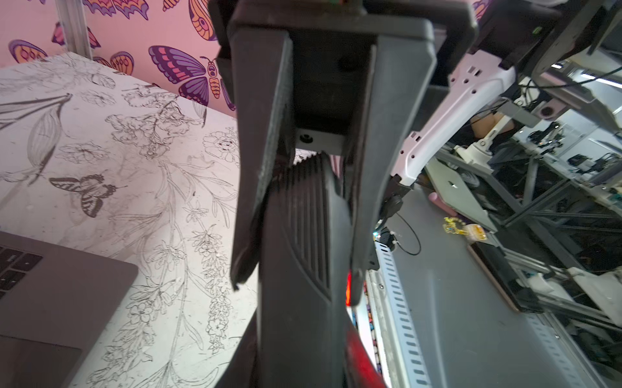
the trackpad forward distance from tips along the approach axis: 46 millimetres.
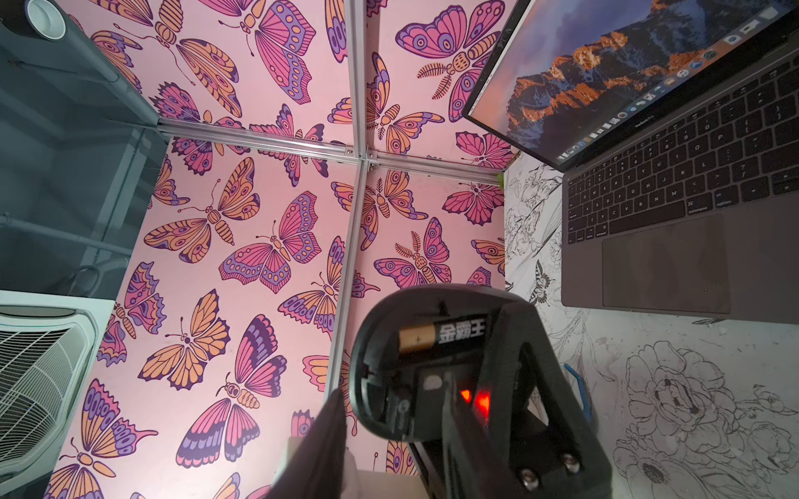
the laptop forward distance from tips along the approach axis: 291 millimetres.
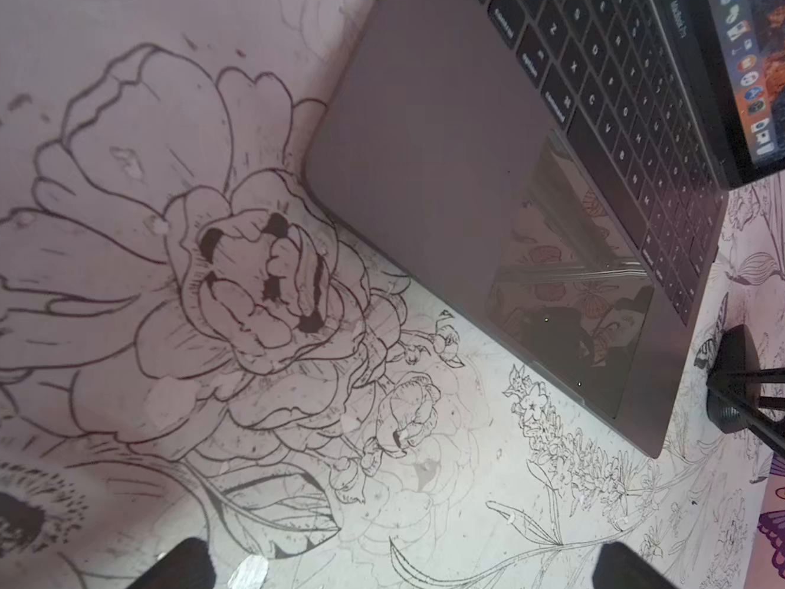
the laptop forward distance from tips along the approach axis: 128 millimetres.
